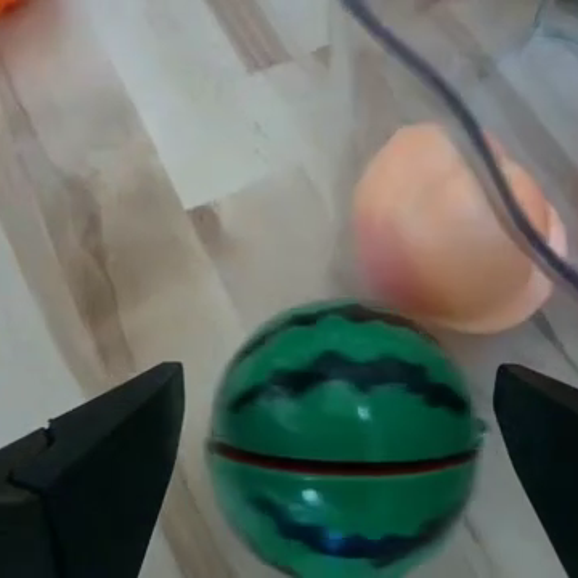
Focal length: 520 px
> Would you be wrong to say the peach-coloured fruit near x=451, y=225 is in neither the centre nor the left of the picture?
no
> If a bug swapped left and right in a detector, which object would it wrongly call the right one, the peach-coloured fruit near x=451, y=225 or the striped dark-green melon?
the striped dark-green melon
